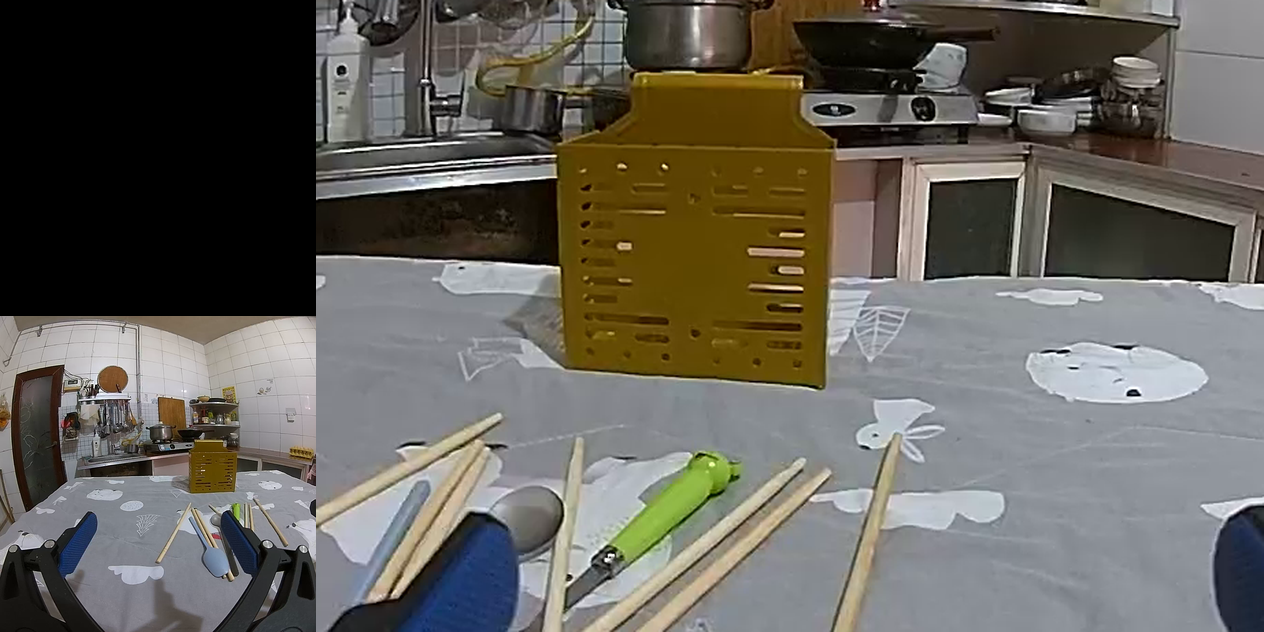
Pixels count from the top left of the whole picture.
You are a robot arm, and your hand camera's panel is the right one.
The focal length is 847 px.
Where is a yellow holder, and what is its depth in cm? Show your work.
Position in the image: (696, 258)
Endpoints: (559, 224), (832, 232)
Size in the image = √((832 − 559)² + (232 − 224)²) = 273 px
Real size ≈ 15.2 cm
Depth = focal length × real size ÷ size in the image = 847 × 15.2 ÷ 273 = 47.2 cm
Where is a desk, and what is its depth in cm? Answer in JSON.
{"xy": [1134, 464], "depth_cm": 38.1}
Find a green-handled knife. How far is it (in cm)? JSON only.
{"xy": [662, 512], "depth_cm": 31.2}
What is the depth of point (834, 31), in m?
1.683
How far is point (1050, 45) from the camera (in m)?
2.271
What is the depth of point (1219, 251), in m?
1.403
